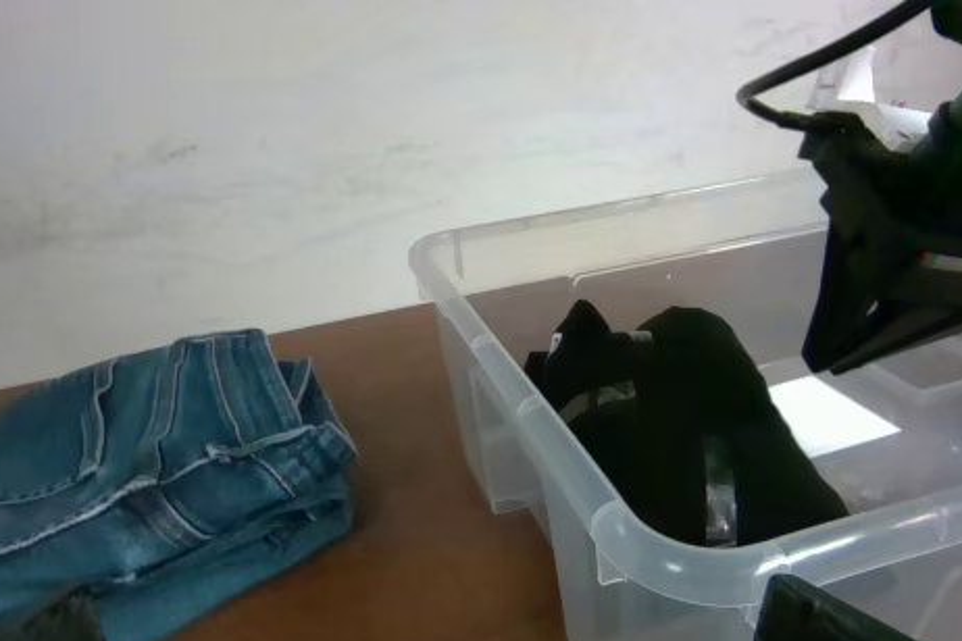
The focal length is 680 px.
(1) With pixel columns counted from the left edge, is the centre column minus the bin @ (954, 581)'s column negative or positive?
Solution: negative
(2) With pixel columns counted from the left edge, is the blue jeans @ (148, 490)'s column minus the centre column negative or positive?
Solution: negative
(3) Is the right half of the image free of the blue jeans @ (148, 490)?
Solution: yes
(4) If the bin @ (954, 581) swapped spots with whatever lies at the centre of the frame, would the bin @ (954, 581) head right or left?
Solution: left
